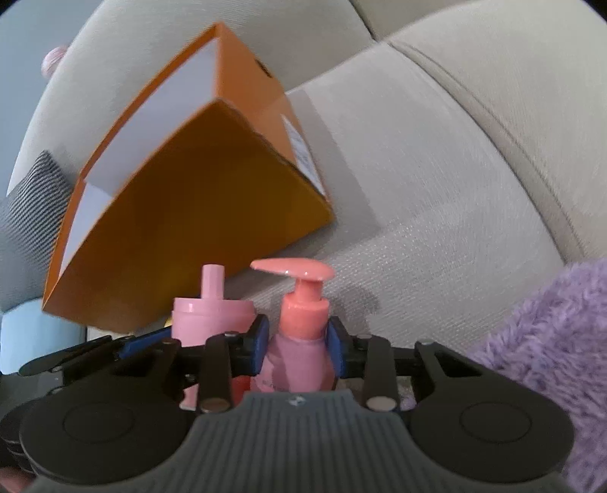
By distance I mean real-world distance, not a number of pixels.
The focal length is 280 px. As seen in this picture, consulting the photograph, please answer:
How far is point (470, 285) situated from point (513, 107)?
0.531 ft

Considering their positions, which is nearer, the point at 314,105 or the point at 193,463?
the point at 193,463

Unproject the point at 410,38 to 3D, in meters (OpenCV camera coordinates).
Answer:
(0.128, -0.255, 0.237)

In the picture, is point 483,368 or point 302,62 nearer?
point 483,368

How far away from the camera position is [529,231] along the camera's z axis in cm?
13.3

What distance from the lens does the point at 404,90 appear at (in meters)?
0.222

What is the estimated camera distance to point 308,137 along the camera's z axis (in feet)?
0.849

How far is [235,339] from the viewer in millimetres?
99

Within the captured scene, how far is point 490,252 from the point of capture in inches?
5.64

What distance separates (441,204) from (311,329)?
12.2 centimetres

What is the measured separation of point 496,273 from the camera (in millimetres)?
138

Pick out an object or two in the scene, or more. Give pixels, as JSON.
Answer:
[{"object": "fluffy purple throw", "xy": [550, 341]}]

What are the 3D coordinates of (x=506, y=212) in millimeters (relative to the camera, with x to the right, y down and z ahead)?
(132, -28, 144)

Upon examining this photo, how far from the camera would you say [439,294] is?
0.154m

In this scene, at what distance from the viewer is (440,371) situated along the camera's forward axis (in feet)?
0.216

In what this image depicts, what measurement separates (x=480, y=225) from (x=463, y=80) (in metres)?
0.153

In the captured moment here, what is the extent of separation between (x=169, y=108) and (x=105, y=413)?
349 mm
